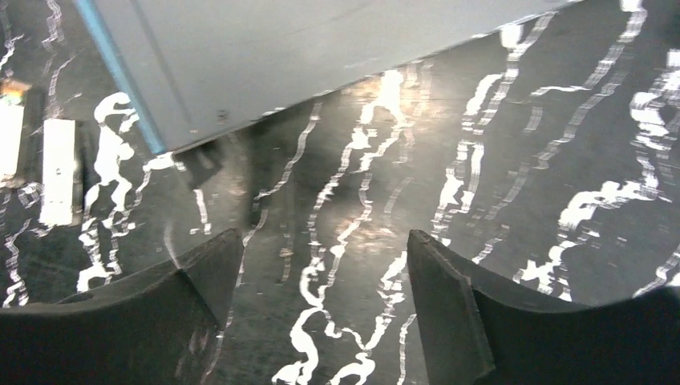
How far back from the lens is the spot at pixel <382, 65>?
Answer:
The camera sees the spot at pixel <382, 65> at a depth of 153 millimeters.
I'd like to know the distance between the spot at pixel <168, 192> and the spot at pixel <563, 22>.
Answer:
Measured point to point, the spot at pixel <168, 192> and the spot at pixel <563, 22> are 249 millimeters apart.
What is the depth value of the spot at pixel <168, 192>?
Answer:
Seen from the camera, the spot at pixel <168, 192> lies at a depth of 202 millimeters.
What's the camera depth reading for the spot at pixel <563, 22>?
Answer:
Measured from the camera, the spot at pixel <563, 22> is 198 millimeters away.
Estimate the true distance between the spot at pixel <127, 209> and the spot at pixel <30, 32>.
Answer:
The actual distance between the spot at pixel <127, 209> and the spot at pixel <30, 32> is close to 101 millimeters.
What distance is the spot at pixel <30, 32> from the camera at?
Answer:
From the look of it, the spot at pixel <30, 32> is 175 millimeters from the camera.
